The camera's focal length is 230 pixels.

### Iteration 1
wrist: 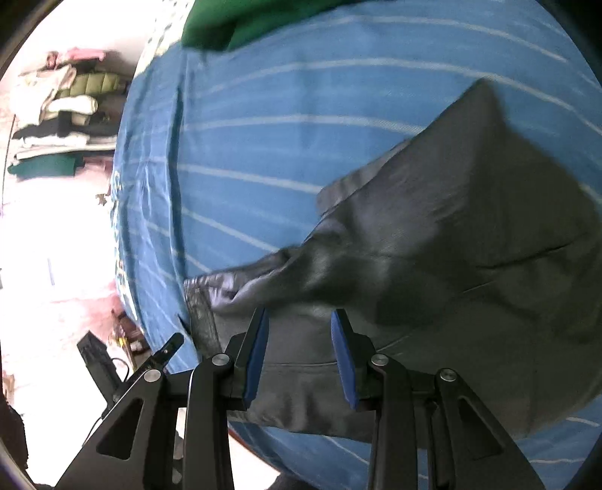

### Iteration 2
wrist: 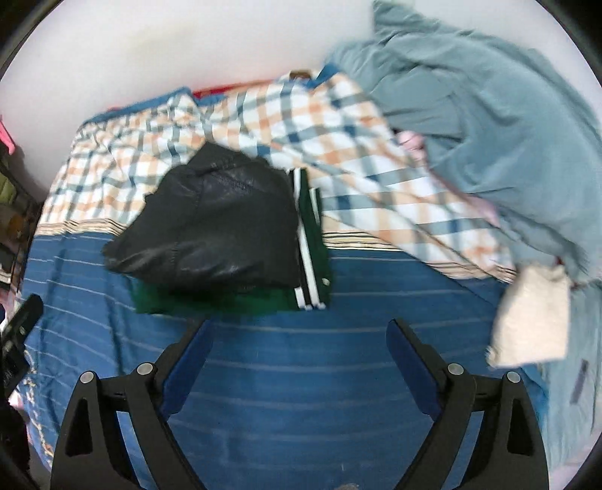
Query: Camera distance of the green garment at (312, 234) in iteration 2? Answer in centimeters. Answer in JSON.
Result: {"result_cm": 33.0}
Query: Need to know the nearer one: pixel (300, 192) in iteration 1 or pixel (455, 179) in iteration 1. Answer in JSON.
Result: {"result": "pixel (455, 179) in iteration 1"}
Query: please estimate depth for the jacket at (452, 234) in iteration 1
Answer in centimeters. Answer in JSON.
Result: {"result_cm": 14.1}
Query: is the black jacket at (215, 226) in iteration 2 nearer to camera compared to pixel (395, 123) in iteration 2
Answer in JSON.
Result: {"result": true}
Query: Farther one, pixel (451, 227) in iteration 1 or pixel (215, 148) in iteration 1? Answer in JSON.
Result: {"result": "pixel (215, 148) in iteration 1"}
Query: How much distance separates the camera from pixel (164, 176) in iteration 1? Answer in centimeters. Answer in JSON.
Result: {"result_cm": 38.3}
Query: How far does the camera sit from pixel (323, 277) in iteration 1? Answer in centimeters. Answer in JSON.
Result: {"result_cm": 20.1}
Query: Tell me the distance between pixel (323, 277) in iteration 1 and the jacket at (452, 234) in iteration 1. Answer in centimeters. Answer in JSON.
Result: {"result_cm": 11.4}
